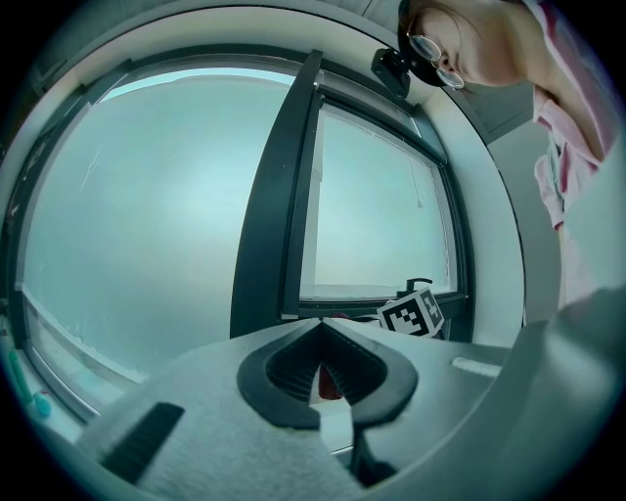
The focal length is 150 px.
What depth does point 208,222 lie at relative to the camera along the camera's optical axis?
1.049 feet

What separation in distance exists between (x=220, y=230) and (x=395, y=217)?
57.9 centimetres

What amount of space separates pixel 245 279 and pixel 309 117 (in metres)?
0.498

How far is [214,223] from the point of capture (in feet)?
1.065

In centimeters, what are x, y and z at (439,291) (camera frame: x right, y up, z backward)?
(56.6, -19.6, -55.2)

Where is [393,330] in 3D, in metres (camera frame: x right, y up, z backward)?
(0.109, -0.116, -0.181)

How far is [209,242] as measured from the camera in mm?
315

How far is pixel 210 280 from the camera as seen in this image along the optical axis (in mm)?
302

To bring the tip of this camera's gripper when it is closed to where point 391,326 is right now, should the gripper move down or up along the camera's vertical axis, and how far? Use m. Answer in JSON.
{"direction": "down", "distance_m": 0.058}

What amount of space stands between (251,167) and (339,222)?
306mm

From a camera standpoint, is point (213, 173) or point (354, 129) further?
point (354, 129)

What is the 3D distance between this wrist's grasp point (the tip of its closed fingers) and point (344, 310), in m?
0.230

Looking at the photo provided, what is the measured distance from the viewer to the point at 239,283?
0.744ft

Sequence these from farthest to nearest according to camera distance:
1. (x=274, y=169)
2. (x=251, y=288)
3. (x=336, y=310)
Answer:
(x=336, y=310)
(x=274, y=169)
(x=251, y=288)

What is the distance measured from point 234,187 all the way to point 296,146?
0.644 ft

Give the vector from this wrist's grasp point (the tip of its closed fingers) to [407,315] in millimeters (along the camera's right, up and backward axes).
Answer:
(118, -40, -67)

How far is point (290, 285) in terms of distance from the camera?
0.919 ft

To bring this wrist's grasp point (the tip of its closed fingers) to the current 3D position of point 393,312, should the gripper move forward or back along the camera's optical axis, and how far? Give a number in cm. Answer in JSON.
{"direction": "forward", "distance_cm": 7.9}

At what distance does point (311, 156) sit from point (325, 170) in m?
0.116

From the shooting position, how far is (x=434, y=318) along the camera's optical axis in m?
0.167

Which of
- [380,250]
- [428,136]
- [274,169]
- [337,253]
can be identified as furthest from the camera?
[428,136]

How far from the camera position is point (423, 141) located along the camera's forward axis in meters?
0.578

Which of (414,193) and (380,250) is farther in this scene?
(414,193)

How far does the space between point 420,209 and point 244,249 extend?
71.8cm

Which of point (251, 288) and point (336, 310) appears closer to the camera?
point (251, 288)

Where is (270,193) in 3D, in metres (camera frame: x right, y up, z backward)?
(-0.090, 0.108, -0.270)

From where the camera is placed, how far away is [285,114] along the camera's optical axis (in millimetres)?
318
